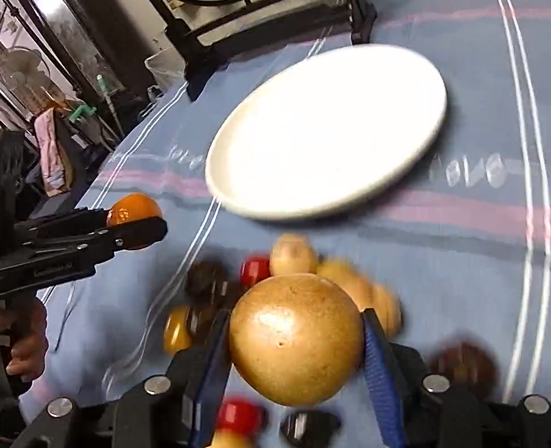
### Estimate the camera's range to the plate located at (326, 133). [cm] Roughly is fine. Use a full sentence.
Measured from the camera, the plate located at (326, 133) is 34 cm away.

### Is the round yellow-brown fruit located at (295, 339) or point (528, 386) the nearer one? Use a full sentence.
Looking at the round yellow-brown fruit located at (295, 339) and point (528, 386), the camera sits closer to the round yellow-brown fruit located at (295, 339).

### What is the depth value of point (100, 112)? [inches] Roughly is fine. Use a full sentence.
The range from the camera to point (100, 112) is 71 in.

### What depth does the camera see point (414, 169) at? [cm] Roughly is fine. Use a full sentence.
The depth of point (414, 169) is 26 cm.

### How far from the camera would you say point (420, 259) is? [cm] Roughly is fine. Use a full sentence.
The z-distance from the camera to point (420, 259) is 21 cm.

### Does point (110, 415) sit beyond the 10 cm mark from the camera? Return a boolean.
False

